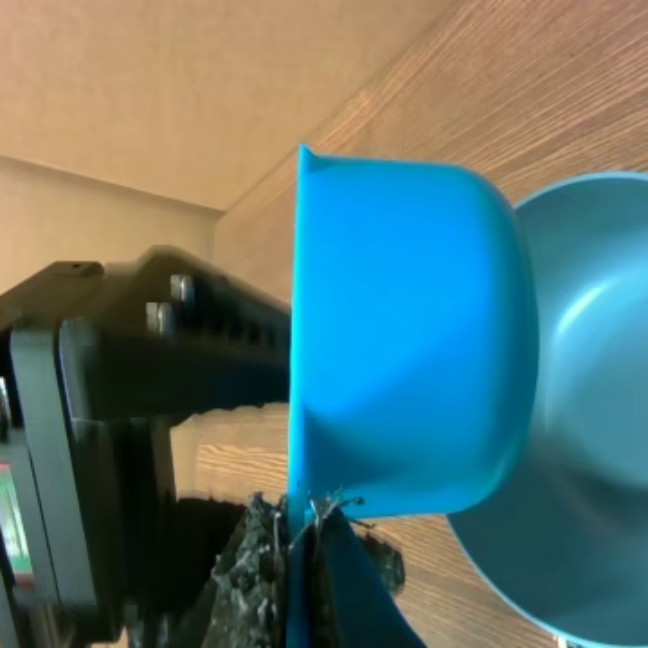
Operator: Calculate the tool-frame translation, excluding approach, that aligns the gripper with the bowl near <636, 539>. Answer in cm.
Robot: 13.9cm to the right, 11.6cm down
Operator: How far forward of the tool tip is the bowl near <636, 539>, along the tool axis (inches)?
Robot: 4.6in
